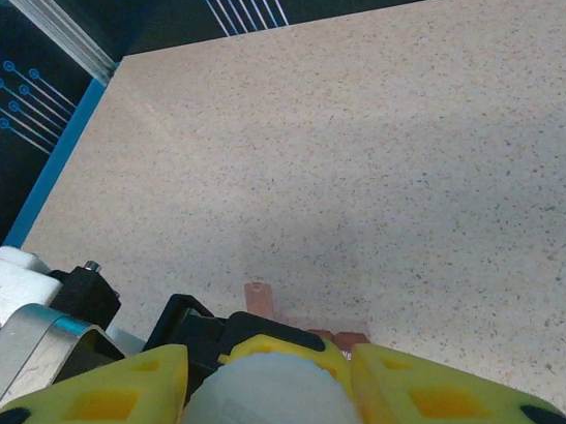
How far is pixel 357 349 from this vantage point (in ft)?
0.286

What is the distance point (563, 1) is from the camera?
1.421 ft

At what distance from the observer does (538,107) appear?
39.1cm

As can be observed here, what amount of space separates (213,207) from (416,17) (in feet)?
1.134

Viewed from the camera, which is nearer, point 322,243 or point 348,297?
point 348,297

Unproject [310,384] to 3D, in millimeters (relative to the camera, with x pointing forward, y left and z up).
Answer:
(77, -5, -33)

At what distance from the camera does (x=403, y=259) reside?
0.377 metres

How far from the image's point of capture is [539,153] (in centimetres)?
37.1

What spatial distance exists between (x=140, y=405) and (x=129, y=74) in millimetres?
785

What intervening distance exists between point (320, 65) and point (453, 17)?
16.6 centimetres

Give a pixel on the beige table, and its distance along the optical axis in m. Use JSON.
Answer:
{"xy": [398, 149], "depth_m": 0.432}

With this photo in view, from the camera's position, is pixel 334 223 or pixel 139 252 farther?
pixel 139 252

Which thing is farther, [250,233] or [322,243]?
[250,233]

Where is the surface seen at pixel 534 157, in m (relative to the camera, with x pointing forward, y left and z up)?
(0.371, -0.225, 0.049)

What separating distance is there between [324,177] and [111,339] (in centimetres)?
35.7

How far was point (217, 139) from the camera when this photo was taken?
1.832 ft

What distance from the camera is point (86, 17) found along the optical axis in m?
0.721

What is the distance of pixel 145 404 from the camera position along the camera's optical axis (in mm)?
63

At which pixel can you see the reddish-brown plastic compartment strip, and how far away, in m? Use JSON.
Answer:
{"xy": [260, 297], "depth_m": 0.374}
